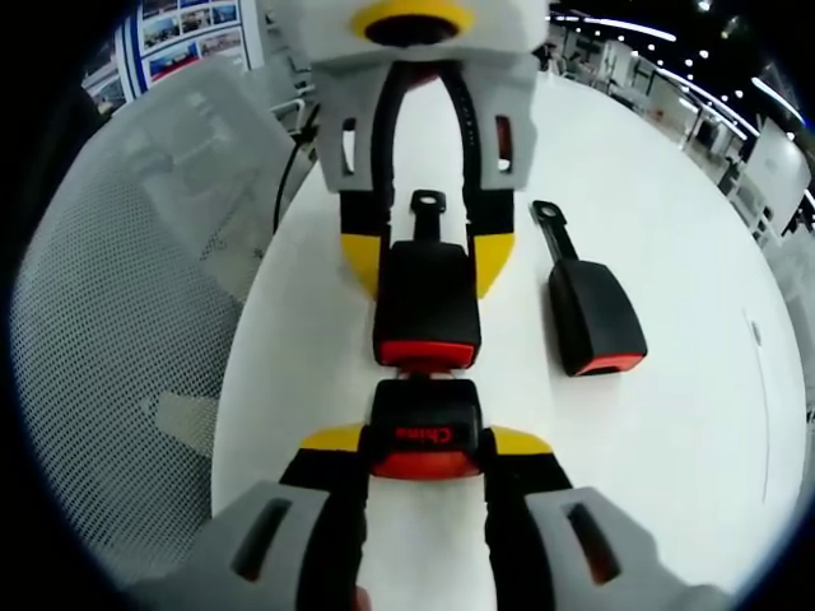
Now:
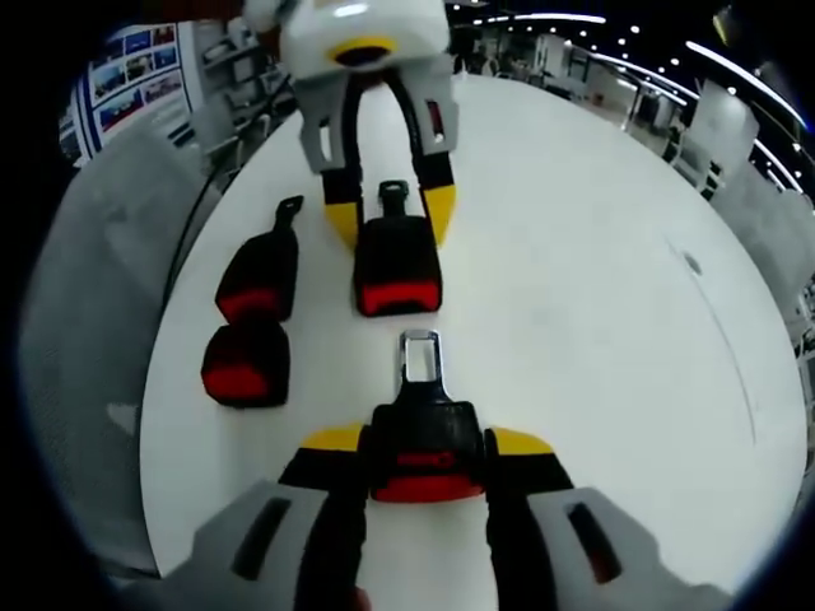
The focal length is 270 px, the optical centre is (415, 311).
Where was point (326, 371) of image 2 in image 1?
hidden
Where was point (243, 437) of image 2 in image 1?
[406, 510]
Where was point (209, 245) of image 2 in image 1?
[310, 227]
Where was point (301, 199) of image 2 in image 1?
[442, 195]
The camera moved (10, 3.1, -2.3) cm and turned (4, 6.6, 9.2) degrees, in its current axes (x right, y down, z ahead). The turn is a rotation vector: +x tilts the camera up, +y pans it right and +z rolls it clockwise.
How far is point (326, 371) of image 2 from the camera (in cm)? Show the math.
In image 1: hidden, so can't triangulate
Depth by eye: about 14.7 cm
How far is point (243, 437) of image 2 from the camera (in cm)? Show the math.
In image 1: (406, 510)
Lens distortion: too large to triangulate
Depth by eye: about 12.1 cm
